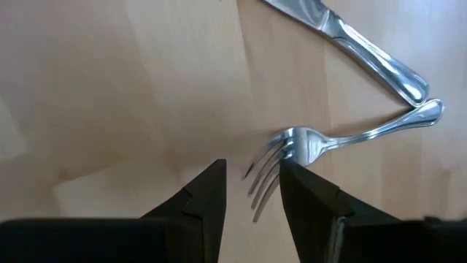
To push the fork at (x=320, y=142) off the nearer of the photo's left and right edges, which side of it do I poke, right or left?
left
Treating the picture as a map oriented with south at the top, which is further south: the knife at (x=350, y=44) or the fork at (x=320, y=142)?
the knife
